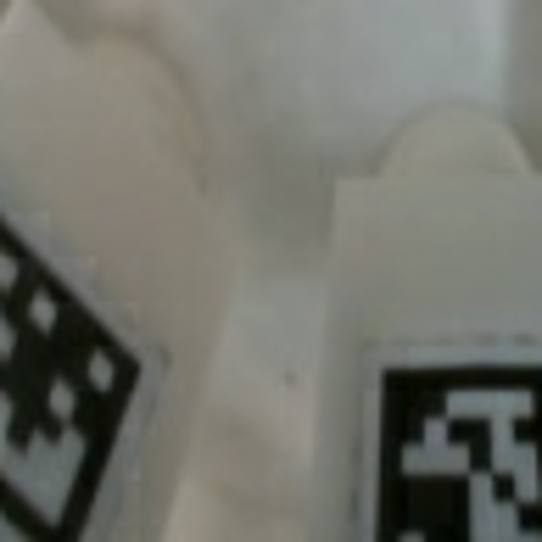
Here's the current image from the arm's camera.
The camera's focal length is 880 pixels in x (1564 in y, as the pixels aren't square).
What's the range from the camera to the point at (176, 371)? Roughly is fine.
Approximately 0.12 m.
I want to know how far the point at (8, 466) is from the camera. Roughly is fine.
About 0.10 m from the camera.
How far back from the lens is the point at (30, 282)? Roughly is fine.
It's roughly 0.11 m from the lens.
Camera-to-point at (421, 148) range? Roughly is fine.
0.14 m or so.
How far away does the point at (41, 231) sit from the point where this was shot? Roughly is fine.
The camera is 0.11 m from the point at (41, 231).
how far apart the point at (41, 231) and the point at (365, 58)
Roughly is fine.
They're about 0.06 m apart.
Does the point at (365, 58) fall at a range of less than 0.09 m from the camera? Write 1 for yes and 0 for no.
0
